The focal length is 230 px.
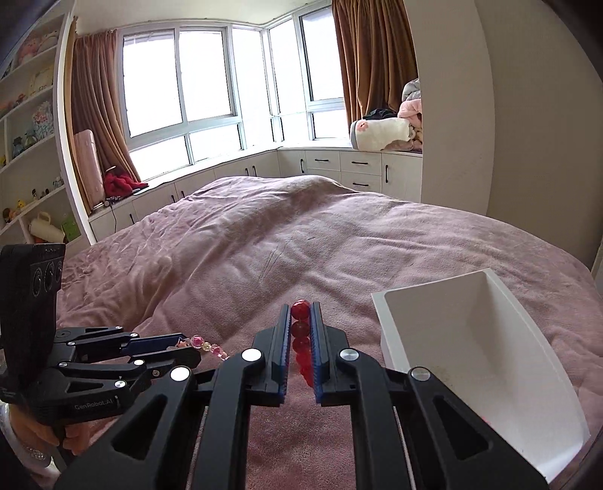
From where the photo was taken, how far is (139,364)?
0.11m

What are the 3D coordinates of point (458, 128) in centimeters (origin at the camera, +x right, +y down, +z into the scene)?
(72.0, -56.3, 77.4)

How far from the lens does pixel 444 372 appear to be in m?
0.23

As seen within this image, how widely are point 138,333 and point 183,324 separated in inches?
4.39

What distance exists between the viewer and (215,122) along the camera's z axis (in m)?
2.07

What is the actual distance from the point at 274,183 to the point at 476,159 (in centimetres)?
92.4

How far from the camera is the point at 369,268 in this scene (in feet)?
1.40

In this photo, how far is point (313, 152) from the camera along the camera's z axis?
5.925 feet

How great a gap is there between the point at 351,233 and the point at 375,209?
0.16 m

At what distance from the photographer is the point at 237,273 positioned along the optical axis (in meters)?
0.44

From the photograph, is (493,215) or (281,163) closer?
(493,215)

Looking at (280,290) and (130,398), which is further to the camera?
(280,290)

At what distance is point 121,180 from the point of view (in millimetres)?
1279

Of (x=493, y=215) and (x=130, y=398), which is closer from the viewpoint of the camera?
(x=130, y=398)

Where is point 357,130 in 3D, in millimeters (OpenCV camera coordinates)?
(393, -840, 1435)

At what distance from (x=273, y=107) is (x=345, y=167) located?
161.3 centimetres

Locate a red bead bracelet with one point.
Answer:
[301, 339]

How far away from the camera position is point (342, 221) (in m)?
0.59

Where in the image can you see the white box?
(527, 399)
